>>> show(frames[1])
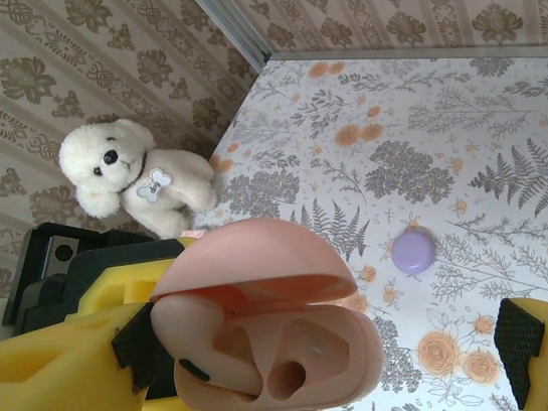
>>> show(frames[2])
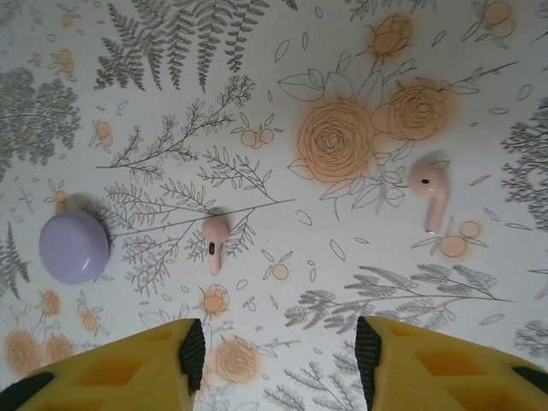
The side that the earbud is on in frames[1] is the left.
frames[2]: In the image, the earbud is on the right.
